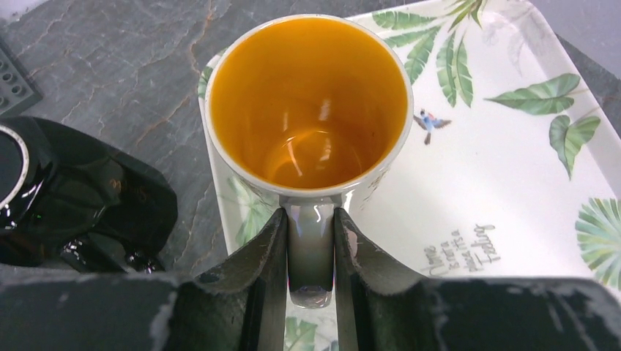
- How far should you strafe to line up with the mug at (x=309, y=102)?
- Left 1 mm
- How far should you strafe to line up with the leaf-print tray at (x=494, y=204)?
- Right 139 mm
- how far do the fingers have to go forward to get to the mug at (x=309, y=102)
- 63 mm
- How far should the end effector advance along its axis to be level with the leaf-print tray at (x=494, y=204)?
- 54 mm
